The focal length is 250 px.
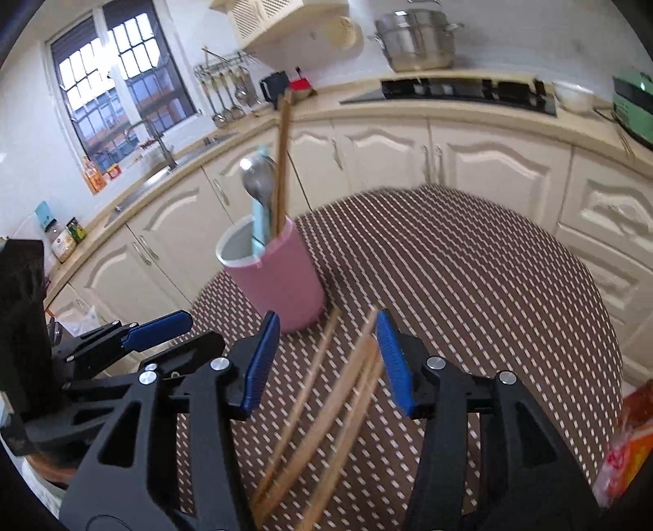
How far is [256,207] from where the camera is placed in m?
0.247

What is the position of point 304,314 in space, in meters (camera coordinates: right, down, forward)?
(-0.027, 0.067, 0.259)

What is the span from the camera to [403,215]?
36.3cm

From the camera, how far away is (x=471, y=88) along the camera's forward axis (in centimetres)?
56.8

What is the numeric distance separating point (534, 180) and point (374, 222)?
45.5 centimetres

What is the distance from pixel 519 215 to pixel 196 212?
44.43 inches

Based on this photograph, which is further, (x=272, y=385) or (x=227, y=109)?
(x=227, y=109)

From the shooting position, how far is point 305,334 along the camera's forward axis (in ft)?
0.855

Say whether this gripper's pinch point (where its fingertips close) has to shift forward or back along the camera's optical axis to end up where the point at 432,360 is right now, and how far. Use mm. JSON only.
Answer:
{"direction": "back", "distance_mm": 51}

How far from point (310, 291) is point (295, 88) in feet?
5.115

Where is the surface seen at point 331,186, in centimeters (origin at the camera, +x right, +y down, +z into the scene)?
(0.8, -29.7, 113.9)

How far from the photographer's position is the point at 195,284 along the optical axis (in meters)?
1.096

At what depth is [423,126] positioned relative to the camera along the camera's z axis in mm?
602

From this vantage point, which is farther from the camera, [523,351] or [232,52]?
[232,52]

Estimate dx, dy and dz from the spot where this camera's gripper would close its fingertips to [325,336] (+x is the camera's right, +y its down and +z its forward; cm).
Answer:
(-0.5, 5.2, 11.9)

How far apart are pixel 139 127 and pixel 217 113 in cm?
52.9

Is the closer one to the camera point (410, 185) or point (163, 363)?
point (163, 363)

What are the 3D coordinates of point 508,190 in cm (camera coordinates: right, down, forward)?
(46.7, -15.7, 51.8)

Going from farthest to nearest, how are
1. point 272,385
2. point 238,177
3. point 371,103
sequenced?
point 238,177 → point 371,103 → point 272,385

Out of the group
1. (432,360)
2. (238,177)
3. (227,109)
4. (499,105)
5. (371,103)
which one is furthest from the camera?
(227,109)

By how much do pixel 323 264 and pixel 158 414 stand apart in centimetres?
29.0

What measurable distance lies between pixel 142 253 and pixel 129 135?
2.772ft

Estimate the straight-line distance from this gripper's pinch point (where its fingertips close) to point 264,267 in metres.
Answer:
0.099

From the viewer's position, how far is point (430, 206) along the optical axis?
36.0 cm

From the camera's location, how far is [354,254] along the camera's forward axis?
33.1cm

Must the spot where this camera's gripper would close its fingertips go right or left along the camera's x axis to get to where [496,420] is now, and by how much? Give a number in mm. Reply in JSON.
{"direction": "right", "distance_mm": 50}

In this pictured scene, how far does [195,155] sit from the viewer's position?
3.410ft
